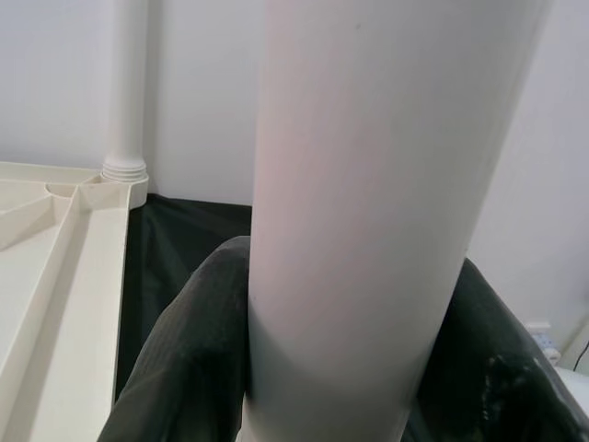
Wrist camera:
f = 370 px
Could you tell me how far apart the white table leg @ (x=377, y=184) and point (x=255, y=389) really are? Use cm.
4.5 cm

Could you tell me how far apart point (x=261, y=397) and point (x=110, y=182) really are? Use cm.
49.5 cm

Could you tell me how far apart point (x=48, y=320) and point (x=480, y=296) really are? Use cm.
33.7 cm

